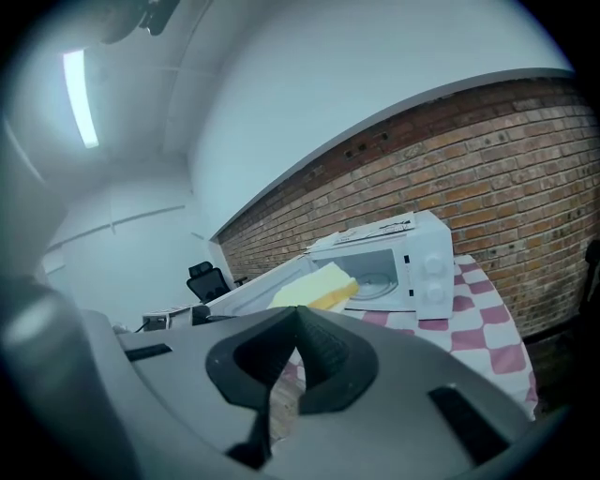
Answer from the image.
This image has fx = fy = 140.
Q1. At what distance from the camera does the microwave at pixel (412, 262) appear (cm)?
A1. About 28.1 cm

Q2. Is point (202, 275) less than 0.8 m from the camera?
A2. No

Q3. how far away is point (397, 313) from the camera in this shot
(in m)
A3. About 0.352 m

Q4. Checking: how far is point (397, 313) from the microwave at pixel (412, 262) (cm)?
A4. About 18.9 cm

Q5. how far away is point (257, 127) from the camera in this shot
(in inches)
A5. About 31.0 in

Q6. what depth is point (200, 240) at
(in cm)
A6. About 207.5 cm

